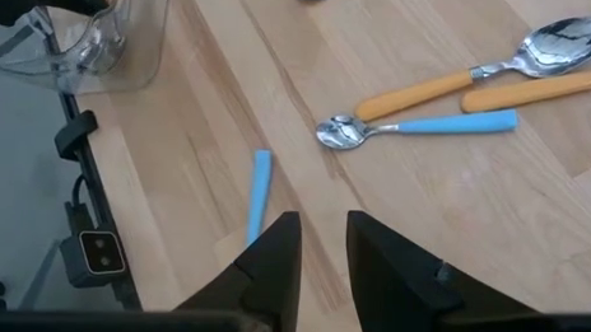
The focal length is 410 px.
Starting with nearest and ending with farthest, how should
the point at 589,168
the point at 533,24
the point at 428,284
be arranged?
the point at 428,284 → the point at 589,168 → the point at 533,24

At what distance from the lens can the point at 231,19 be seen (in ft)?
1.404

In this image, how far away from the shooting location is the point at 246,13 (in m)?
0.423

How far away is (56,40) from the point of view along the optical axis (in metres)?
0.512

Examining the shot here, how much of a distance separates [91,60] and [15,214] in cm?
145.9

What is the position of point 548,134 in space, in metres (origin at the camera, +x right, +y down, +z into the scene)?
(0.189, -0.024, 0.312)

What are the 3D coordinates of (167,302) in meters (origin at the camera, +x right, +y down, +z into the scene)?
(-0.121, 0.128, 0.385)

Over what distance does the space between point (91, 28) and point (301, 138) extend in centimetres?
31.4

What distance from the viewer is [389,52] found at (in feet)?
1.198

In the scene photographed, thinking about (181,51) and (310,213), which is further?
(181,51)

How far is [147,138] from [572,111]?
38.5cm

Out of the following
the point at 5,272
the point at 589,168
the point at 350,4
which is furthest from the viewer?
the point at 5,272

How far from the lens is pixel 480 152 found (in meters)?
0.325

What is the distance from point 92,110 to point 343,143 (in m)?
0.301

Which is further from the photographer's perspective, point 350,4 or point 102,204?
point 102,204

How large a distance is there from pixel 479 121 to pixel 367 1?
15.3cm

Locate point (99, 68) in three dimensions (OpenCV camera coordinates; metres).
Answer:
(-0.229, -0.115, 0.469)

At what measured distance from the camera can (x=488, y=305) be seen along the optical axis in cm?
6.0

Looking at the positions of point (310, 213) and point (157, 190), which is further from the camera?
point (157, 190)

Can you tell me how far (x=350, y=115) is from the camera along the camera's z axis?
0.364m

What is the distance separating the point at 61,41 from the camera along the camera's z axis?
50.7cm

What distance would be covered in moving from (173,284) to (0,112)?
6.086 feet

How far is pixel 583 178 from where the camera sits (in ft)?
0.982
